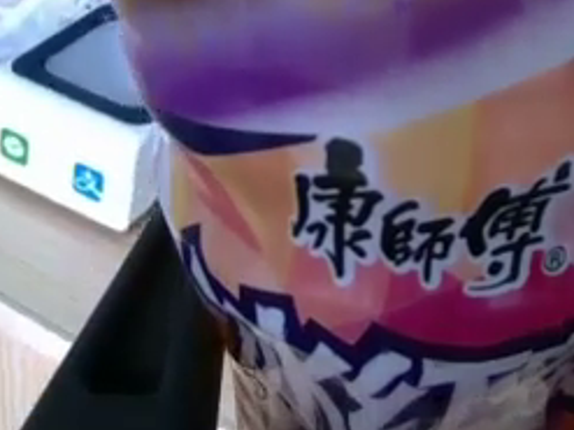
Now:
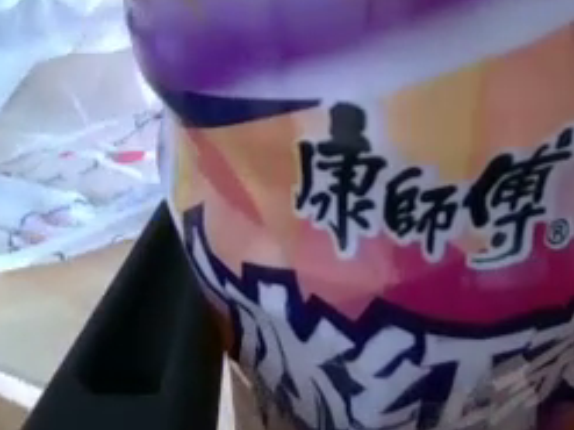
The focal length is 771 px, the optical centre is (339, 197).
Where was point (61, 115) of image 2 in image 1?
out of view
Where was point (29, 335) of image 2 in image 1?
out of view
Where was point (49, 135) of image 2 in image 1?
out of view
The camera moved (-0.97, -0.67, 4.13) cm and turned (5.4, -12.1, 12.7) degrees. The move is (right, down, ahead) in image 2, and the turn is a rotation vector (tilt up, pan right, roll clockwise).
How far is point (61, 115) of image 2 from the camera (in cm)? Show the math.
In image 1: out of view, so can't triangulate
Depth by eye ≈ 64.3 cm
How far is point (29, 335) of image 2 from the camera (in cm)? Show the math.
In image 1: out of view, so can't triangulate
Depth by eye ≈ 40.0 cm
